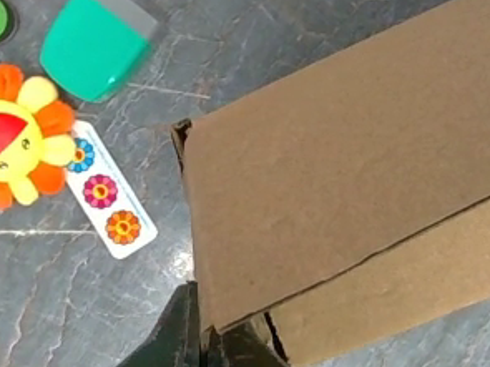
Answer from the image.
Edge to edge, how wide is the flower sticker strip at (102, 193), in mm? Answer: 26 mm.
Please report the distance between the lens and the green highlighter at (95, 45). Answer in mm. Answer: 304 mm.
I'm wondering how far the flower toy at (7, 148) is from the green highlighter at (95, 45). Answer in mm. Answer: 66 mm.
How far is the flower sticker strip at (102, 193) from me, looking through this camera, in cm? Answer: 32.9 cm.
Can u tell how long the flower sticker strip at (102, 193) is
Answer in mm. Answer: 59 mm.
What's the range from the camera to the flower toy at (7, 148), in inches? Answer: 12.4 in.
